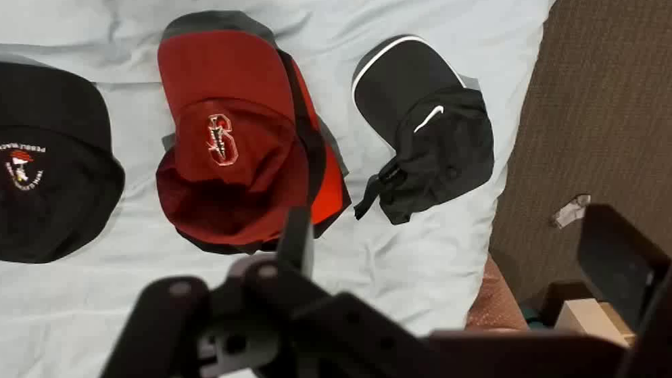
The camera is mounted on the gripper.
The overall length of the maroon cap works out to 9.0 in.
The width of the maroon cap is 5.4 in.
